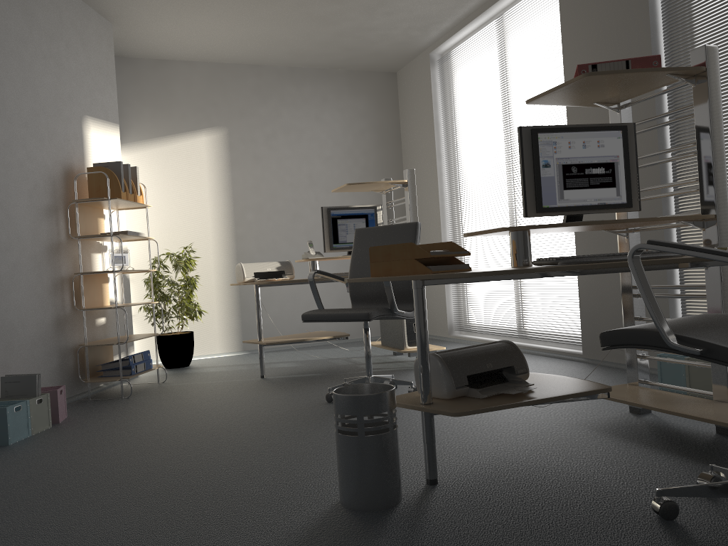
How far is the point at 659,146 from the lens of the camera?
3814 millimetres

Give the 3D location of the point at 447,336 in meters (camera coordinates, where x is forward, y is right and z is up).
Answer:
(6.44, 0.85, -0.65)

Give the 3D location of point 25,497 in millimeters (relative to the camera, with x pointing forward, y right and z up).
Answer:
(2354, -1265, -838)

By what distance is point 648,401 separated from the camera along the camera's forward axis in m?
2.62

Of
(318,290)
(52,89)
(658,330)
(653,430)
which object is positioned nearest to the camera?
(658,330)

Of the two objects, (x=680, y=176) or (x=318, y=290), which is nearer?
(x=680, y=176)

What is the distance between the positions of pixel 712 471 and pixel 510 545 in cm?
75

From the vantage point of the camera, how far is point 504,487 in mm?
2119

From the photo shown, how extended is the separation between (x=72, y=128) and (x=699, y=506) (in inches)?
178

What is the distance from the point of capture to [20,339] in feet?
12.7

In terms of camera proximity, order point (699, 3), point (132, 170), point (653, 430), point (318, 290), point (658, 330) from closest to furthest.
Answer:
point (658, 330)
point (653, 430)
point (699, 3)
point (132, 170)
point (318, 290)

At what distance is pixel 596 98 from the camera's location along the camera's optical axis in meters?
2.82

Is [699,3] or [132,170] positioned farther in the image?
[132,170]

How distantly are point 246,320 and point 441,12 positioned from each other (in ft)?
11.5

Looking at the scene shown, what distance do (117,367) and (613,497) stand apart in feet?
11.6

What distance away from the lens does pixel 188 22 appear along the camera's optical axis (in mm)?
5404

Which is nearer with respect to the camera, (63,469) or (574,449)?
(574,449)

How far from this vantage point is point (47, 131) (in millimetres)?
4301

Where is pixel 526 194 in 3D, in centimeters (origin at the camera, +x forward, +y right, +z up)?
(259, 67, 32)

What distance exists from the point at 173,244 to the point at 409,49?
10.1 ft

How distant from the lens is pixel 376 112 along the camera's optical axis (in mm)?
7063

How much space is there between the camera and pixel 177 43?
5.86 m

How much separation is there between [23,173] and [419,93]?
4.04m
